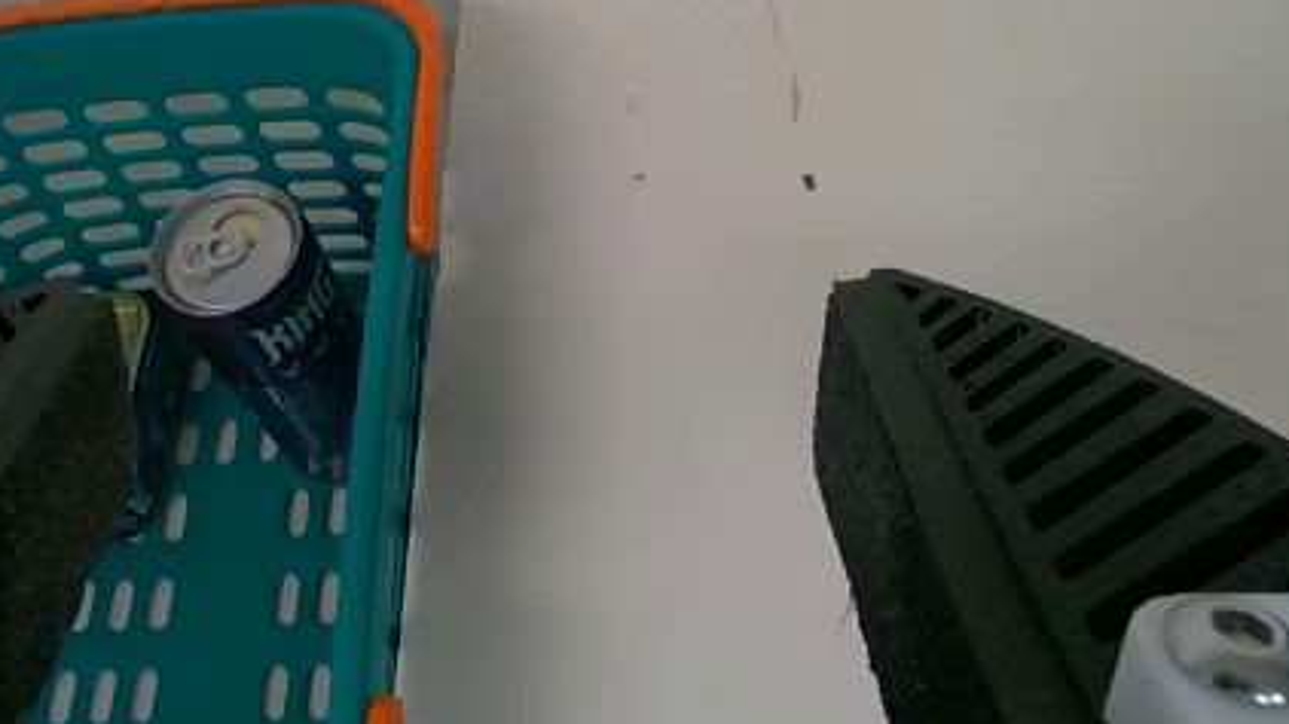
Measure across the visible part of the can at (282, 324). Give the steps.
Actual size ≈ 5.0 cm
Opposite edges: (225, 371), (334, 283)
Size in the image = sqrt((334 - 225)^2 + (371 - 283)^2) = 140 px
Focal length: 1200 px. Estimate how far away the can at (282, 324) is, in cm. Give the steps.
Distance = focal length * actual size / size in the image = 1200 * 5.0 / 140 = 42.9 cm
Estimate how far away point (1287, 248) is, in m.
0.370
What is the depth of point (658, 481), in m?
0.358
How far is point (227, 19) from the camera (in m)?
0.439
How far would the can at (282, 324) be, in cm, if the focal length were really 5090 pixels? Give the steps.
Distance = focal length * actual size / size in the image = 5090 * 5.0 / 140 = 181.8 cm
